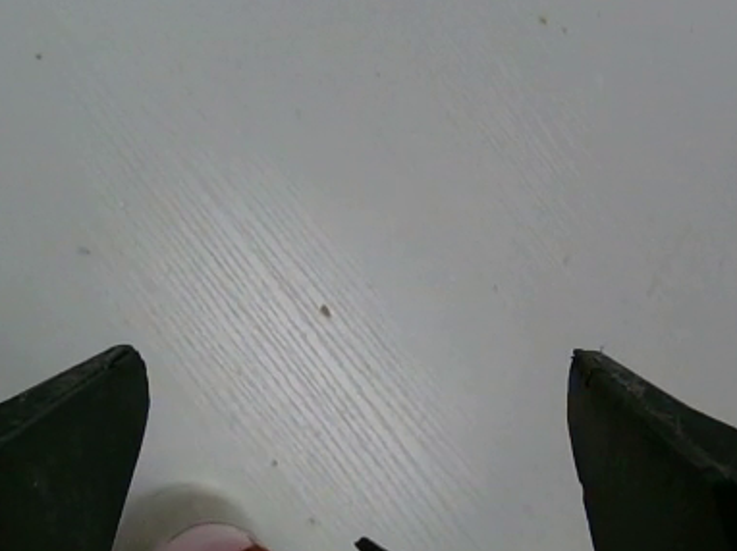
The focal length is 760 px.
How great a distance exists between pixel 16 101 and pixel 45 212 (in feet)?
0.180

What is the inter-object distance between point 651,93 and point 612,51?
0.038 metres

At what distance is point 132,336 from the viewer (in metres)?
0.357

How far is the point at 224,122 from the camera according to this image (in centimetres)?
38.9

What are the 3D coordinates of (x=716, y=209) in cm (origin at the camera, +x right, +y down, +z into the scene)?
(23.1, -4.4, 49.6)

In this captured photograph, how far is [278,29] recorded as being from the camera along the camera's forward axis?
0.407m

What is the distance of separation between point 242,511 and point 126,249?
0.137 metres

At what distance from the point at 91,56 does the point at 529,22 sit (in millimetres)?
258

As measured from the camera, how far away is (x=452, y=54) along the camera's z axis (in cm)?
44.2

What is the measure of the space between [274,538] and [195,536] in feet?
0.371

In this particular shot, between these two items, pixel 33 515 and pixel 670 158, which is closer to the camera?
pixel 33 515

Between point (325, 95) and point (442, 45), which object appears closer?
point (325, 95)

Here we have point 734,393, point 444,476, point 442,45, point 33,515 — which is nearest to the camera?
point 33,515

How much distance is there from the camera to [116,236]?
0.361 metres

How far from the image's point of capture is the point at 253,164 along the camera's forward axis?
15.38 inches

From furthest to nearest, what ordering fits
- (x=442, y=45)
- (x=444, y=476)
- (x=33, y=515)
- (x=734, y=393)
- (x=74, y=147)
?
(x=734, y=393)
(x=442, y=45)
(x=444, y=476)
(x=74, y=147)
(x=33, y=515)

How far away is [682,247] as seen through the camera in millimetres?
480

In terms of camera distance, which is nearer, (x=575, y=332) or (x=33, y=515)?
(x=33, y=515)

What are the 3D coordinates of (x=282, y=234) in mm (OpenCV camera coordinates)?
(-44, -21, 390)

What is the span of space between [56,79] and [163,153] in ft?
0.195

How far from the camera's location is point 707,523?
8.3 centimetres

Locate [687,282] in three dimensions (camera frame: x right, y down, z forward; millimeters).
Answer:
(204, 4, 478)

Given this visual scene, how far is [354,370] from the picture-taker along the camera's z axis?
39.2 centimetres
